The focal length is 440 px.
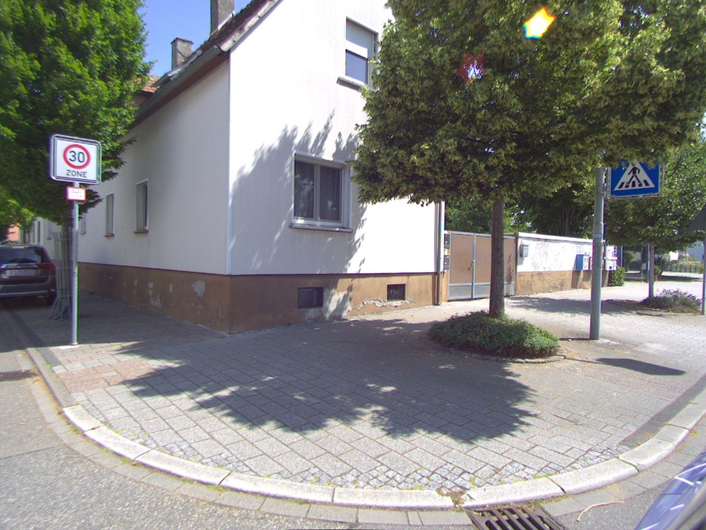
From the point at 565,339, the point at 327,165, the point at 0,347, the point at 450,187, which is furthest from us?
the point at 327,165

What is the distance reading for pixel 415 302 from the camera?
35.0ft

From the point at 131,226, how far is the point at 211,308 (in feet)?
16.9

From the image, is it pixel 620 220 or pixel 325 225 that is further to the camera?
pixel 620 220

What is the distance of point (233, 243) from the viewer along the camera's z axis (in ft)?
24.1

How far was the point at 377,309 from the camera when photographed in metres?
9.79

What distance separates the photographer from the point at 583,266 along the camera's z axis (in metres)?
17.5

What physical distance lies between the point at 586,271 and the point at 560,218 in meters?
6.98

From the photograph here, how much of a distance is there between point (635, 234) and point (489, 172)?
32.3 feet

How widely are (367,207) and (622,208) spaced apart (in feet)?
26.6

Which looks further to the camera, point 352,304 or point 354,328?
point 352,304

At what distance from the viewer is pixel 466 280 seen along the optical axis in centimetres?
1250

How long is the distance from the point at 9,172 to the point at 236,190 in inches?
177

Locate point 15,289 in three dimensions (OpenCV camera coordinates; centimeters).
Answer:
(-849, 59, 1071)

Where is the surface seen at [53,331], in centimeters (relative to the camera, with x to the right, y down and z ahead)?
(-551, 116, 786)

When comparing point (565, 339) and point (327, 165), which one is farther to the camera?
point (327, 165)

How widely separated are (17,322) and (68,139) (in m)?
3.90

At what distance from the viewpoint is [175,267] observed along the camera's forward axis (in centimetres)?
909

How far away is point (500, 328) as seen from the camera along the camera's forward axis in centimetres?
649

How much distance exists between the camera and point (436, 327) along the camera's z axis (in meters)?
7.20

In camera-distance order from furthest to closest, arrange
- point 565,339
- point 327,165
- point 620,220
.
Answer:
point 620,220
point 327,165
point 565,339

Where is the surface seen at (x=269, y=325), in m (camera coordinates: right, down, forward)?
(-1.50, 1.05, 7.87)

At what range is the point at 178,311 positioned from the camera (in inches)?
357
